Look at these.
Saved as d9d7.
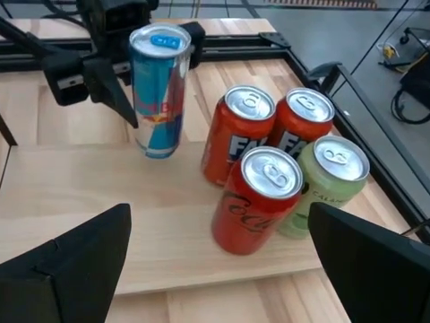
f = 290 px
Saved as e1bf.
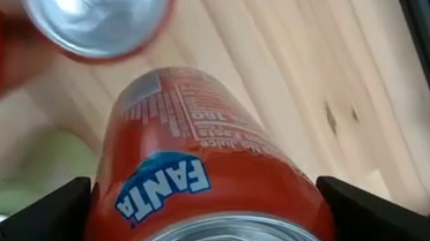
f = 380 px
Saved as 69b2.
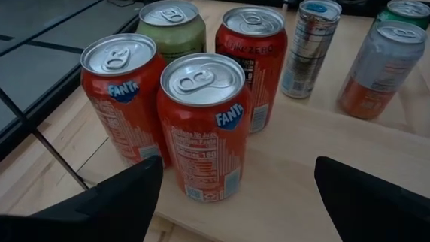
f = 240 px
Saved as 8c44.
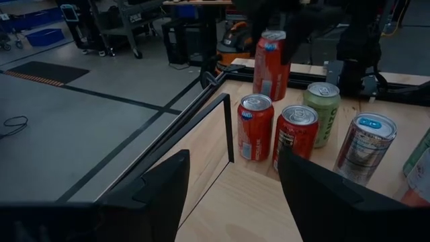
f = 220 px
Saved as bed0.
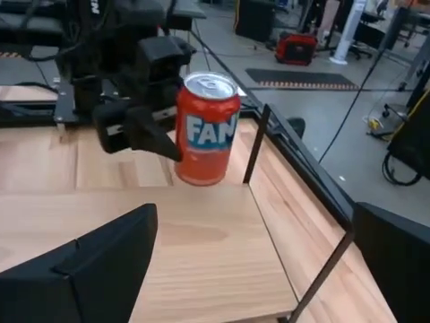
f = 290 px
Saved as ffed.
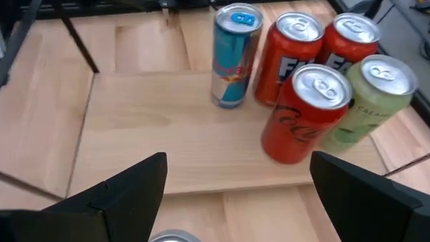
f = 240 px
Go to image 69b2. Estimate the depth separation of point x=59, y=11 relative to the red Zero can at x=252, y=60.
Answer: 91.6 inches
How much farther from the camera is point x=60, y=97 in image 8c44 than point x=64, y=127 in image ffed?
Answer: 84.4 inches
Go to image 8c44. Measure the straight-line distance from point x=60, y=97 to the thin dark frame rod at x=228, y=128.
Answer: 112.4 inches
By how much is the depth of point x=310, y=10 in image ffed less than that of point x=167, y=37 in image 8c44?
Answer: 91.0 inches
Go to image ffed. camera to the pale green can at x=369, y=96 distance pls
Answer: 8.9 inches
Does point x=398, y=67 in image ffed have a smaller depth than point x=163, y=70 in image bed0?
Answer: Yes
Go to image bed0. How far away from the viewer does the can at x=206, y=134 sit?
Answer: 11.4 inches
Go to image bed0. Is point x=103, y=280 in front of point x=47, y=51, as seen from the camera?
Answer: Yes
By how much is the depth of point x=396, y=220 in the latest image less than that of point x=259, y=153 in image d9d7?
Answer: 8.1 inches
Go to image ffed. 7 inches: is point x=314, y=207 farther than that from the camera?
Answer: Yes
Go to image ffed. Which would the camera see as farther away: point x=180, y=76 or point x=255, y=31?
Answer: Point x=180, y=76
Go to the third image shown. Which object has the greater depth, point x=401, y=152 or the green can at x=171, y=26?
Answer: Point x=401, y=152
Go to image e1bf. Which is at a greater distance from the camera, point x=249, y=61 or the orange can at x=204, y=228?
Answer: Point x=249, y=61
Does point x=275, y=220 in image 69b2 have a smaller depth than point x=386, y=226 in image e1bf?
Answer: No
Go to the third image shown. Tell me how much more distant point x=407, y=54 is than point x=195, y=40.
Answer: 2.0 inches
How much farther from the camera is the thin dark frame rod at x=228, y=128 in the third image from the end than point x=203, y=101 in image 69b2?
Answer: 7.6 inches
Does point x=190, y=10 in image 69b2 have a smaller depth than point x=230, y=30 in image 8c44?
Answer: Yes
